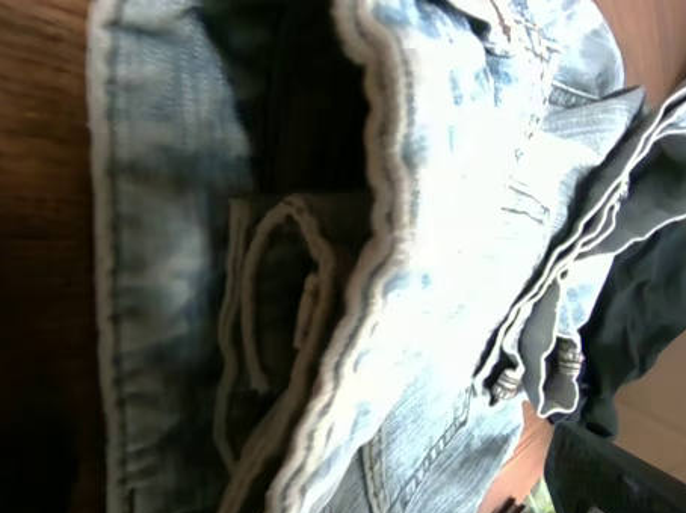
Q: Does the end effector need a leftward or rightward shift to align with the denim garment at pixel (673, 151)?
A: right
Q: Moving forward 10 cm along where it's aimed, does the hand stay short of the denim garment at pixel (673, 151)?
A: yep
